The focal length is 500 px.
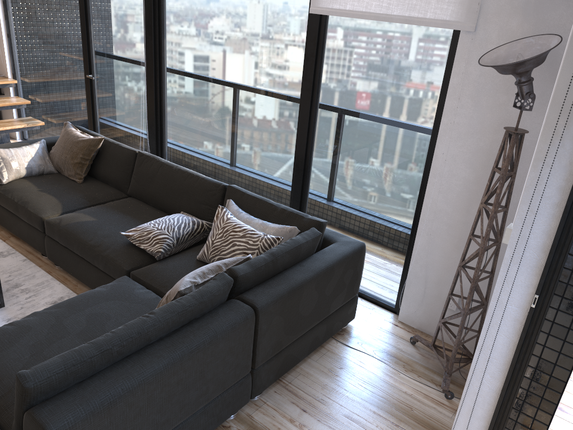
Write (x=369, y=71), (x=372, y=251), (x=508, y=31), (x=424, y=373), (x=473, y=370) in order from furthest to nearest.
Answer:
(x=372, y=251)
(x=369, y=71)
(x=424, y=373)
(x=508, y=31)
(x=473, y=370)

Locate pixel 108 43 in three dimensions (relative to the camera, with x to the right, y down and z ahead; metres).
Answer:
(-1.63, -1.64, 4.55)

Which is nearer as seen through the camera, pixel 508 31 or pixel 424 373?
pixel 508 31

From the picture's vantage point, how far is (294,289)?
2446 millimetres

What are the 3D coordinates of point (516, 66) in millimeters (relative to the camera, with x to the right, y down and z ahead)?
(954, -647, 2056)

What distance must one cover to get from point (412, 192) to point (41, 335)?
85.0 inches

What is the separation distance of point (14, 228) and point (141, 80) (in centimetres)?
164

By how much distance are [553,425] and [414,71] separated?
6.70 ft

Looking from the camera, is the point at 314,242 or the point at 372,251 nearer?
the point at 314,242

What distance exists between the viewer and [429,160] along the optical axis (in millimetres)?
2888

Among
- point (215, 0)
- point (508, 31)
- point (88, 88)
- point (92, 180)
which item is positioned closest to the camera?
point (508, 31)

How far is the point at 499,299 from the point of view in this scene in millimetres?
1767

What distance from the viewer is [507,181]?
2597 mm

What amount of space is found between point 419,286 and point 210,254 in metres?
1.31

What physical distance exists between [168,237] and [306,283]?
3.21 ft

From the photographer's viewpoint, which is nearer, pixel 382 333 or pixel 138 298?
pixel 138 298

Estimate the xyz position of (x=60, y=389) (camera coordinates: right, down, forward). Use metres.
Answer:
(-0.76, 0.56, 1.68)

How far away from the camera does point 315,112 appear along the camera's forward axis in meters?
3.32

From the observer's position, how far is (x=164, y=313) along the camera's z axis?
1.98 m

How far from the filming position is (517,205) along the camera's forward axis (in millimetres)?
2600

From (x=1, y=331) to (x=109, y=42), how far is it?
3133 millimetres

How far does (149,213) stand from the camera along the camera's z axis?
3574 millimetres

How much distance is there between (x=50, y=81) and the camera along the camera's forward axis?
17.5 ft
